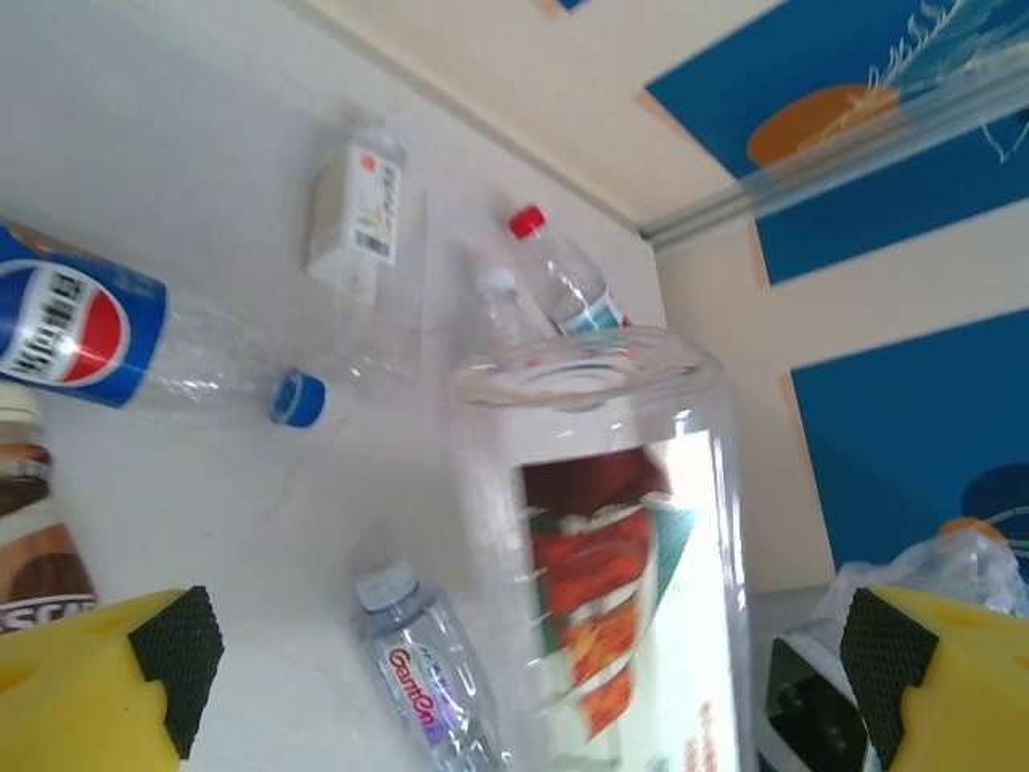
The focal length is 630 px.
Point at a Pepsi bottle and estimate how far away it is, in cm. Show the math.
Location: (94, 330)
Opposite edges: (130, 404), (168, 296)
Apparent size = √((168 - 130)² + (404 - 296)²) = 114 px
Actual size ≈ 5.0 cm
Depth = focal length × actual size / apparent size = 630 × 5.0 / 114 = 27.6 cm
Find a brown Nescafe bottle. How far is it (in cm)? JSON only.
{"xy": [44, 579], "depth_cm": 22.0}
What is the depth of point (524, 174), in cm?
65.1
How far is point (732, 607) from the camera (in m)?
0.130
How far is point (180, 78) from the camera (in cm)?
37.2
